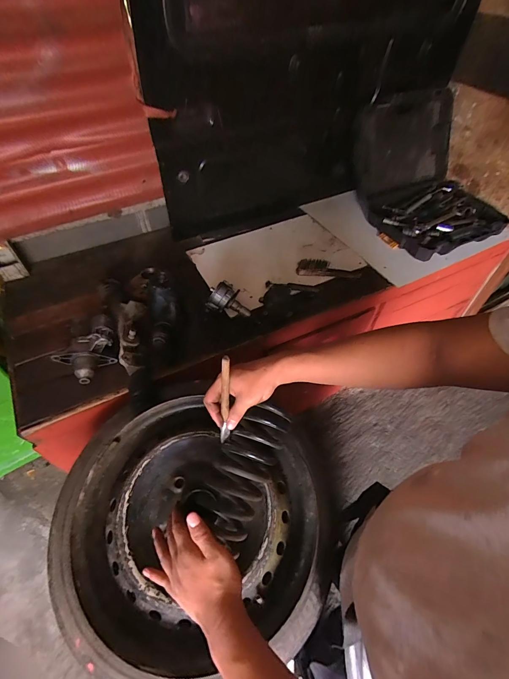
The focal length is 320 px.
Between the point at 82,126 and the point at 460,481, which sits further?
the point at 82,126

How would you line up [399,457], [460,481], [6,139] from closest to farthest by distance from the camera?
1. [460,481]
2. [6,139]
3. [399,457]

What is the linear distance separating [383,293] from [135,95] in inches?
35.15

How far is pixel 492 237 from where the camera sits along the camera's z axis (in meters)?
1.118

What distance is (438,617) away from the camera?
228 mm

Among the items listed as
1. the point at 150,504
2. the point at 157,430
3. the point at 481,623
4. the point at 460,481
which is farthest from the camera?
the point at 157,430

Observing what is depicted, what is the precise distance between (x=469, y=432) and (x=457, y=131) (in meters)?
1.224

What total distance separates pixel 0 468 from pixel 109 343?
2.927 ft

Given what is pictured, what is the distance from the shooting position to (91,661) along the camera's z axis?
524mm

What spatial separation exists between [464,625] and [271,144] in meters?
1.122

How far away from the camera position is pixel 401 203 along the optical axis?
1229 millimetres

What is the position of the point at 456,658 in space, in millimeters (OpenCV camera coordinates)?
(129, 203, 202)

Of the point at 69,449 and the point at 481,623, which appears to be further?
the point at 69,449

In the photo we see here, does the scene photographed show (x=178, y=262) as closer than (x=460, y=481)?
No

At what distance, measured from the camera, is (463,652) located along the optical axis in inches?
7.85

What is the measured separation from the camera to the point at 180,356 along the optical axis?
0.826 m

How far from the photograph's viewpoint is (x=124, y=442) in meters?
0.564

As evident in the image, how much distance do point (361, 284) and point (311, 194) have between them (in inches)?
20.14

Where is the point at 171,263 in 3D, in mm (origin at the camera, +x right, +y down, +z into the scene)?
(-261, -237, 990)

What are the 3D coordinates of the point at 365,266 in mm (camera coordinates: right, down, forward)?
(374, -246, 1064)

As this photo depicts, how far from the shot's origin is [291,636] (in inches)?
21.95

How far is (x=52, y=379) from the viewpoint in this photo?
79.1 centimetres

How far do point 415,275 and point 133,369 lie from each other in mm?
912
